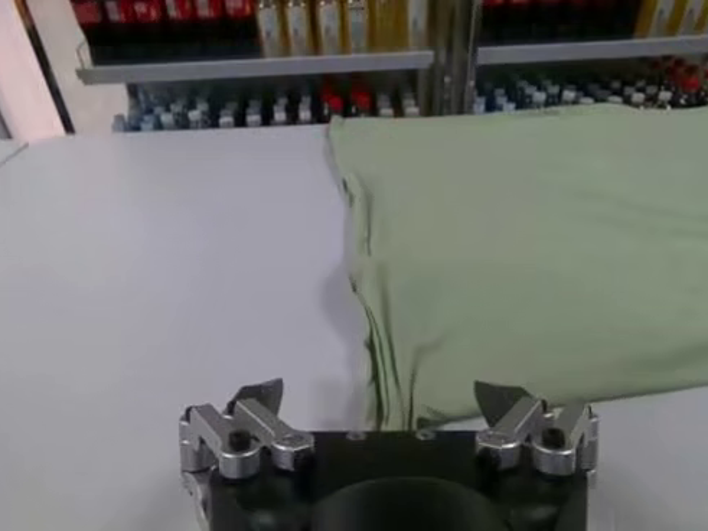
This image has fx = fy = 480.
The camera's distance to the green shirt located at (x=568, y=246) comes out to 362 mm.
The camera's distance to pixel (x=241, y=113) comes out to 1340 mm.
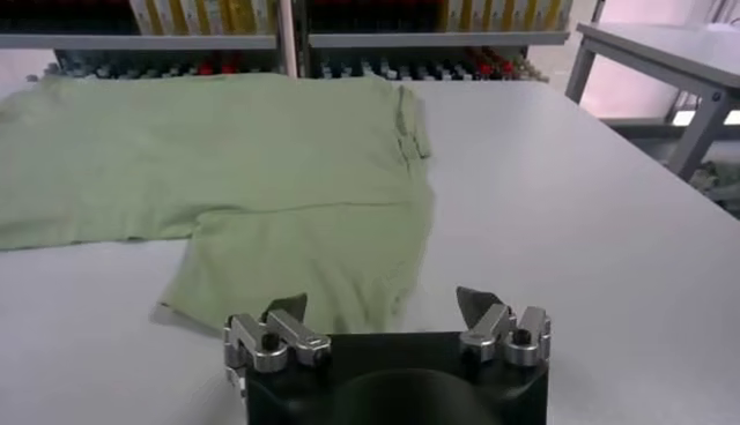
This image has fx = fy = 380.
The camera's distance to the shirt located at (x=266, y=173) comes out to 396 mm.
The camera's distance to pixel (x=52, y=326) comes out to 237 mm.
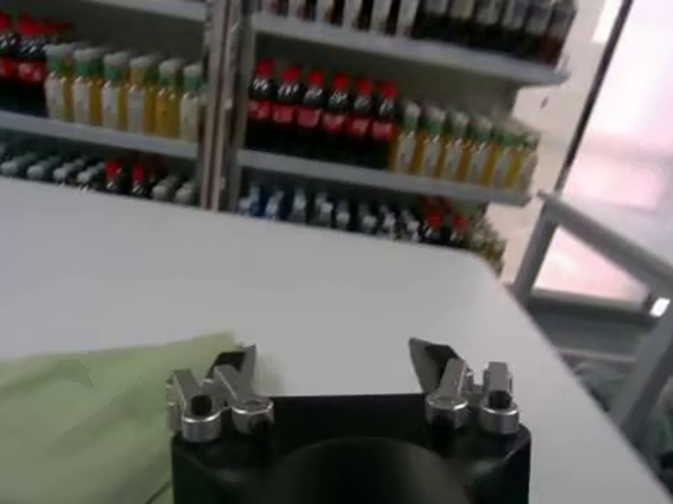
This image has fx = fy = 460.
The camera's distance to pixel (x=376, y=114) comes out to 1291 mm.
The camera's distance to the cloth located at (x=32, y=410) comes out to 266 mm.
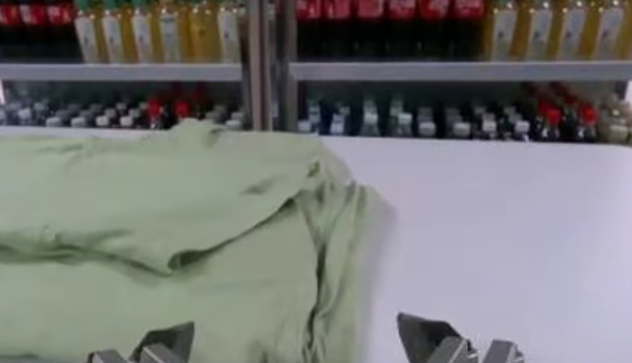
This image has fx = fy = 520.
The camera's distance to the shirt located at (x=77, y=222) comes out to 370 mm.
The camera's distance to pixel (x=208, y=55) comes out to 1267 mm.
